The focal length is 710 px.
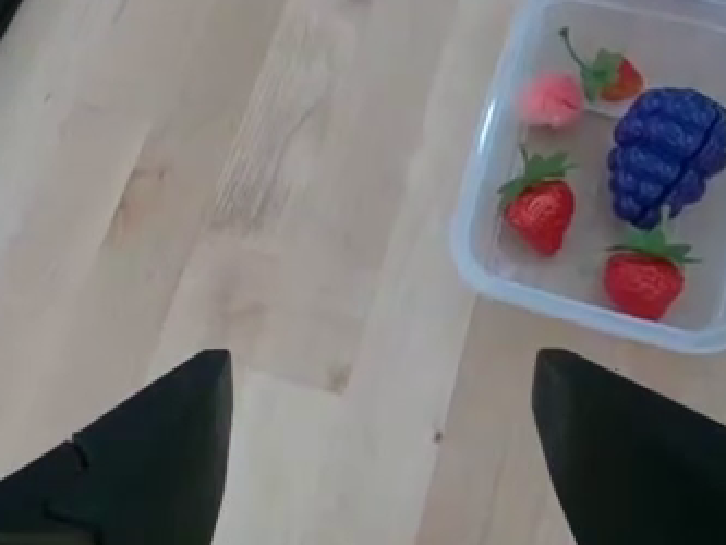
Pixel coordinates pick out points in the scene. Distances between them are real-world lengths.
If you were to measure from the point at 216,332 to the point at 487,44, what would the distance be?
0.696 ft

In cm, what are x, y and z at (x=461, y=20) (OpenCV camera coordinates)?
(5.4, -14.0, 39.3)

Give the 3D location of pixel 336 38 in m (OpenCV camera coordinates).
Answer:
(-0.015, -0.131, 0.393)

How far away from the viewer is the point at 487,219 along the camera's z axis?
32.1 cm

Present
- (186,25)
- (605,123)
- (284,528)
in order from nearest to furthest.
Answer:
(284,528), (605,123), (186,25)

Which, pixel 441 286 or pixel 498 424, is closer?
pixel 498 424

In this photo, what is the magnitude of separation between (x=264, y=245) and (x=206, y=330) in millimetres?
51

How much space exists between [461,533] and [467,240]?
0.407ft

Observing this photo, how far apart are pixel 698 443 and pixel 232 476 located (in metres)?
0.27

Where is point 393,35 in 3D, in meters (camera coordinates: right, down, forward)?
(0.016, -0.131, 0.392)

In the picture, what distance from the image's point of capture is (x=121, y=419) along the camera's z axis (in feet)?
0.26

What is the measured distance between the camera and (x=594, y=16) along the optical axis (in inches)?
13.76

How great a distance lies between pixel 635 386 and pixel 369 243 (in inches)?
10.32

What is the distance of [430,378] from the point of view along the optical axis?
0.33 m

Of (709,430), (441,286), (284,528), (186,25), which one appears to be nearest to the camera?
(709,430)

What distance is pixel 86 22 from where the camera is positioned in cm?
40.3

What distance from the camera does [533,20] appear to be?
1.091 ft

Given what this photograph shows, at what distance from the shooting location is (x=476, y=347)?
33.0 cm

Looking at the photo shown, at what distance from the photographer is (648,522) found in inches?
3.06

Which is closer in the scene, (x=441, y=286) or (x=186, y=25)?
(x=441, y=286)

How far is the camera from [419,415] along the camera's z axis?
0.32 meters

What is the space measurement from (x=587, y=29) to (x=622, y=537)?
32.2 centimetres

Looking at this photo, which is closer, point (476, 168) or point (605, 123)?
point (476, 168)
